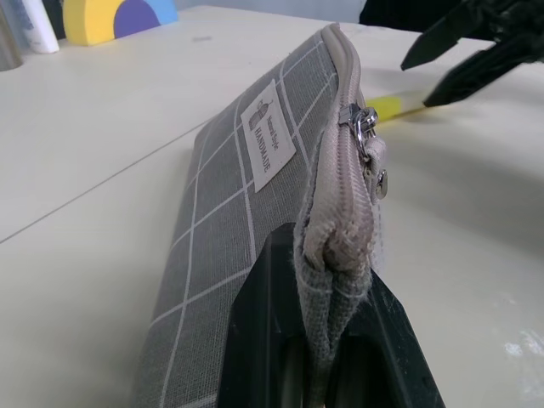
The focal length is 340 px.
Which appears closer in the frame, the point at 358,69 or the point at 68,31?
the point at 358,69

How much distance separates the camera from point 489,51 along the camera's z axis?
0.247 meters

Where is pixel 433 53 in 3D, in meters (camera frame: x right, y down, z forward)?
(0.154, -0.145, 0.319)

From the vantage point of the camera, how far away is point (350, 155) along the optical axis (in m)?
0.078

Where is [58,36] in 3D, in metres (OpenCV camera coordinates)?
(-0.354, -0.280, 0.554)

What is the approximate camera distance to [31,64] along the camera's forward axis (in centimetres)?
46.6

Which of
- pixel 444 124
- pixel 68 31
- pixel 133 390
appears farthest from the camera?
pixel 68 31

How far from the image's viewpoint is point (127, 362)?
0.428 ft

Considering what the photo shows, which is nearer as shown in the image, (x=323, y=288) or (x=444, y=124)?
(x=323, y=288)

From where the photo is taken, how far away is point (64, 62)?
470mm

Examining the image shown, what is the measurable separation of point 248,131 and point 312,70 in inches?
1.73

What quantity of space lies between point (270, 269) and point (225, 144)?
135mm

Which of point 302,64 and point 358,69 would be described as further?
point 302,64

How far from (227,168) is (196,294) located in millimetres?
67

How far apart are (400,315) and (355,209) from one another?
0.069 feet

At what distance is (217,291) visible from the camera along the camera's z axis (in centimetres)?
12.2

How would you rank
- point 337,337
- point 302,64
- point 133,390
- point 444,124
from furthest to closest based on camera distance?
point 444,124, point 302,64, point 133,390, point 337,337

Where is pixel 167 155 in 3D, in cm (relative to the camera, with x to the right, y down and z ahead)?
(-8.2, -3.9, 26.4)

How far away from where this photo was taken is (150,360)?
128 mm

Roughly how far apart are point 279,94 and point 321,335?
0.132 meters

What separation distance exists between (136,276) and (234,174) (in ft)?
0.231

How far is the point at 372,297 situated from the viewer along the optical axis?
6.1cm

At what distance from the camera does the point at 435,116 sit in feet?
0.990
